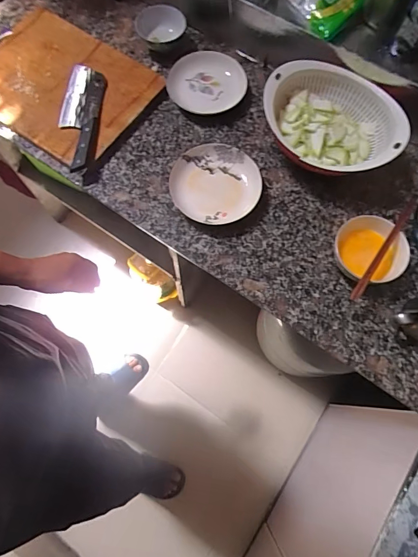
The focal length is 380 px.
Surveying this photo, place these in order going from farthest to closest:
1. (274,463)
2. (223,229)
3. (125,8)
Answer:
1. (274,463)
2. (125,8)
3. (223,229)

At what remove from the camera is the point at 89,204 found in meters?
1.125

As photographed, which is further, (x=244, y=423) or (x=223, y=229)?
(x=244, y=423)

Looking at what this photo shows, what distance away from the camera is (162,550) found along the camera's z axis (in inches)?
48.73

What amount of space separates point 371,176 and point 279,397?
0.848 meters

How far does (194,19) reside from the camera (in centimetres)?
88.5

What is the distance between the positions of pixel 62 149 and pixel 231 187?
0.351 m

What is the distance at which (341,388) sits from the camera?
4.183ft

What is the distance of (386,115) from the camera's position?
74.7 centimetres

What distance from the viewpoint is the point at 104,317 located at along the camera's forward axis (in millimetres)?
1401

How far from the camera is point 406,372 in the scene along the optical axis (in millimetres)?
674

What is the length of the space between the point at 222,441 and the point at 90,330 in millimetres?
604

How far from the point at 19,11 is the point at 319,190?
0.813 meters

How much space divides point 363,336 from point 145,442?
3.084 ft

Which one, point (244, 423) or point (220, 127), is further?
point (244, 423)

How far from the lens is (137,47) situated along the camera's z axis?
84.9cm

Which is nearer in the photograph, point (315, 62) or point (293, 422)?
point (315, 62)

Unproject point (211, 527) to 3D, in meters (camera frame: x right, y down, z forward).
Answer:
(0.009, 0.800, 1.254)

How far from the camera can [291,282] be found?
0.722 metres

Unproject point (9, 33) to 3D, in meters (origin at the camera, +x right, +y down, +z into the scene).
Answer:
(-0.451, -0.556, 0.842)

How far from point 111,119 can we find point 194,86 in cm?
19.5

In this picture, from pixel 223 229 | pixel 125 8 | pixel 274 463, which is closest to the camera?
pixel 223 229

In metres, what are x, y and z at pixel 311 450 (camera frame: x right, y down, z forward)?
(0.330, 0.553, 1.252)
